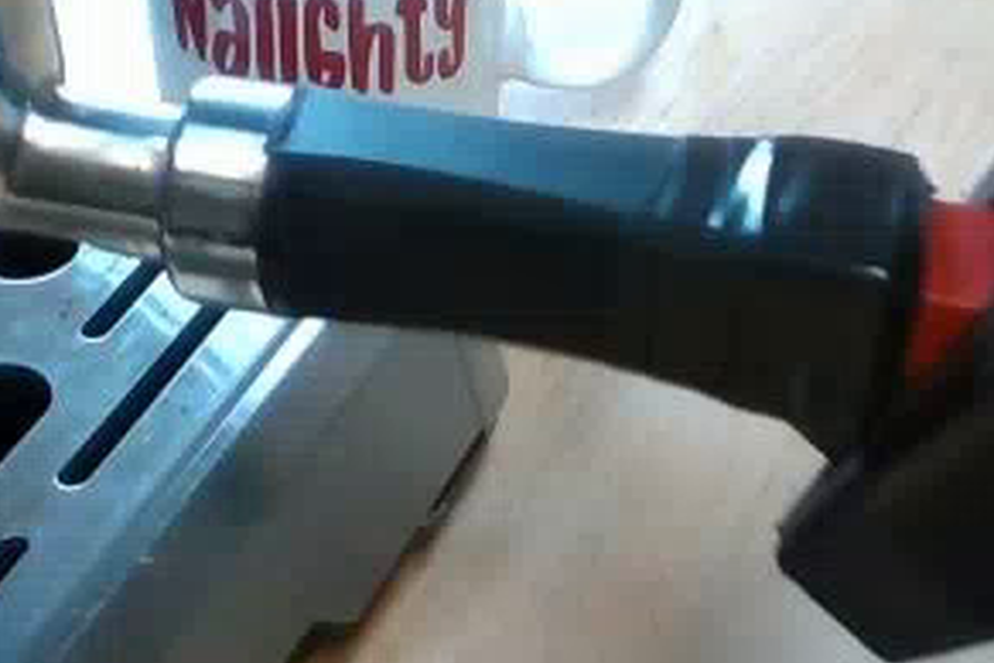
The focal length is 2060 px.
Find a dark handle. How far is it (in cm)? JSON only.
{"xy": [739, 271], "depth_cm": 21.3}
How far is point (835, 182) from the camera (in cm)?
21.8
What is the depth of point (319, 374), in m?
0.347
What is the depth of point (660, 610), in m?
0.385
